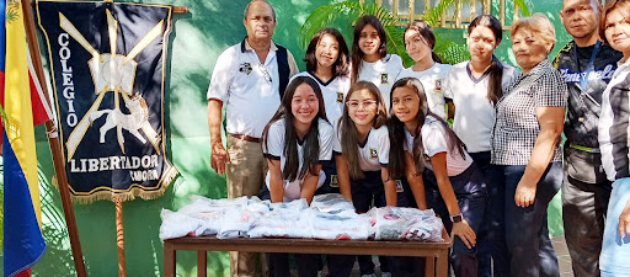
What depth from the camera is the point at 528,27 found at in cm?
319

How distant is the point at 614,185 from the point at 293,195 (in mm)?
1823

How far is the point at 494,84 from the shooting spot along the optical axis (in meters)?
3.52

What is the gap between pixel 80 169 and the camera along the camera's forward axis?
4214mm

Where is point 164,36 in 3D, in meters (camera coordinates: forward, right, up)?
(4.35, -1.07, 0.73)

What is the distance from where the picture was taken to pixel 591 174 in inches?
118

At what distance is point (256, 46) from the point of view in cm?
424

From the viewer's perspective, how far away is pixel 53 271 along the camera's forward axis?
4.34 m

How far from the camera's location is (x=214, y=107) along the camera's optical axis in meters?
4.24

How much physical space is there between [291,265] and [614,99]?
9.61 ft

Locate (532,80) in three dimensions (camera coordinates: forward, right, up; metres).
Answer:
(3.13, 1.13, 0.30)

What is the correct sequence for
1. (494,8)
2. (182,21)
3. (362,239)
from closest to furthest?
(362,239), (182,21), (494,8)

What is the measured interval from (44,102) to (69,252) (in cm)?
131

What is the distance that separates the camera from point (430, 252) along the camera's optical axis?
115 inches

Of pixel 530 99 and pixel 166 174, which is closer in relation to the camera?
pixel 530 99

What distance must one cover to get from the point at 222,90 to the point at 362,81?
113cm

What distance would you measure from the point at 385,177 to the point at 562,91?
109 cm

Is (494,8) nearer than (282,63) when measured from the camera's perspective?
No

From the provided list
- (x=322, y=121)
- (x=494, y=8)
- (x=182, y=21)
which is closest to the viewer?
(x=322, y=121)

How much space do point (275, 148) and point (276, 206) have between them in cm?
44

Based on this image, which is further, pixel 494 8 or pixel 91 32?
pixel 494 8

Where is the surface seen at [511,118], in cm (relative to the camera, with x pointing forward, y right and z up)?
(325, 106, 11)

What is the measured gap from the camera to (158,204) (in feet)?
14.9
